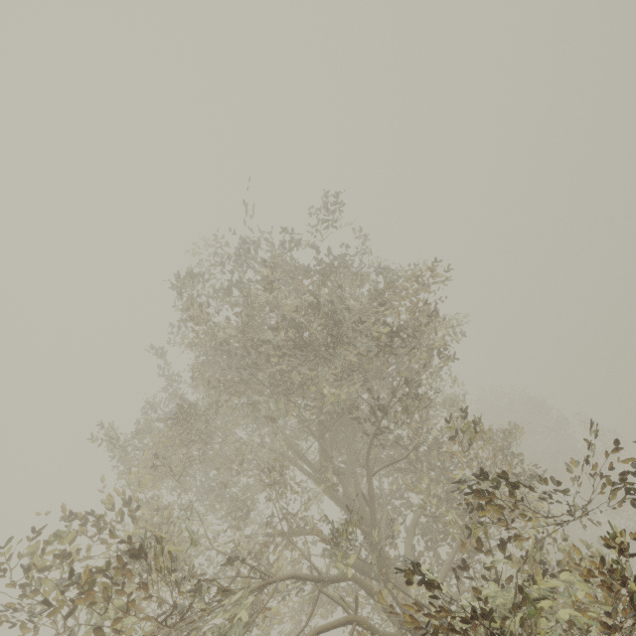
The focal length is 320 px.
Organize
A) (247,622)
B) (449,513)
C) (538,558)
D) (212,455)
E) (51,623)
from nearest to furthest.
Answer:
(538,558) < (51,623) < (247,622) < (449,513) < (212,455)

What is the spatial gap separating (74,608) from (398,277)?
27.0 feet

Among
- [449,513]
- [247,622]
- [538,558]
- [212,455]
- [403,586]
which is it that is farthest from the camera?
[212,455]

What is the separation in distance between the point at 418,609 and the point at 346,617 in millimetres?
2560

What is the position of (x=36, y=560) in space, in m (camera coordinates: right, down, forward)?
(-3.34, 2.88, 3.78)

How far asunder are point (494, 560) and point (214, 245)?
8415mm

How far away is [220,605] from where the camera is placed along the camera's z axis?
4504 mm

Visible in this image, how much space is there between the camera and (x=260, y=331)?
7945 mm

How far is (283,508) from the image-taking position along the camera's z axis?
21.7 ft

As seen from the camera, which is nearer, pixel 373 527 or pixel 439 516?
pixel 373 527

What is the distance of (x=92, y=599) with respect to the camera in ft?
10.6

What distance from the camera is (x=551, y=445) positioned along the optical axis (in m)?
26.7

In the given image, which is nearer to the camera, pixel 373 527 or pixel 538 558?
pixel 538 558

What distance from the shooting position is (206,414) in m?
7.88

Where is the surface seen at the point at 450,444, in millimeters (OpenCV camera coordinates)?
(4097, 3913, 9820)

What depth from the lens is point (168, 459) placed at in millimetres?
6055

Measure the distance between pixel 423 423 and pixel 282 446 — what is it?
383 centimetres

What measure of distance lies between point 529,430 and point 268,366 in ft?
96.4

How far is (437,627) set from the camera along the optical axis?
356 centimetres

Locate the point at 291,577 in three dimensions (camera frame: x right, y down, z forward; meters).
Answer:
(-0.44, 4.38, 5.36)

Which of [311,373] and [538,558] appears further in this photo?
[311,373]

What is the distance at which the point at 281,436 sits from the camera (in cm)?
1012

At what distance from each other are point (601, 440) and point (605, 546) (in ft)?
111
